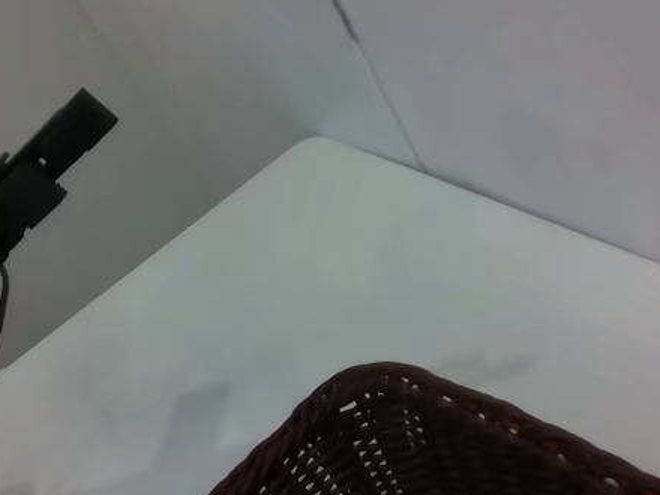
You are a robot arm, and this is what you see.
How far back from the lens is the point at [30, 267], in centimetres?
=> 111.7 cm.
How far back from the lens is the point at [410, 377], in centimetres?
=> 38.7 cm.
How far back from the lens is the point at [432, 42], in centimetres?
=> 53.7 cm.
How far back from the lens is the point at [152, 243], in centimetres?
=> 121.2 cm.
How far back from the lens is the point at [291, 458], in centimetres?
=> 39.5 cm.
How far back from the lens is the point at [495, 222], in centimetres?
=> 60.4 cm.
